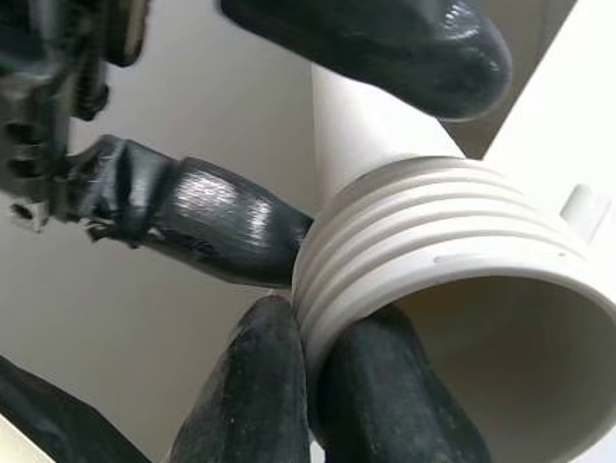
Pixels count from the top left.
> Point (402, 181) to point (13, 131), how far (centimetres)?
6.4
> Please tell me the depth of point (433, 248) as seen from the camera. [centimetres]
7.7
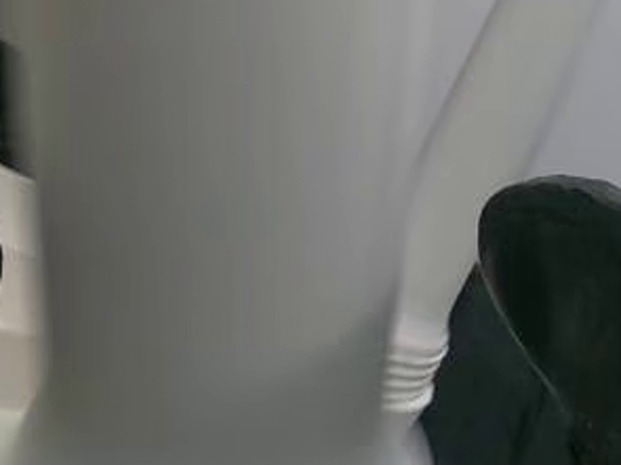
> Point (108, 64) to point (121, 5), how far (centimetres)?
0.6
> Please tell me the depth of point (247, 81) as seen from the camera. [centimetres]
8.2
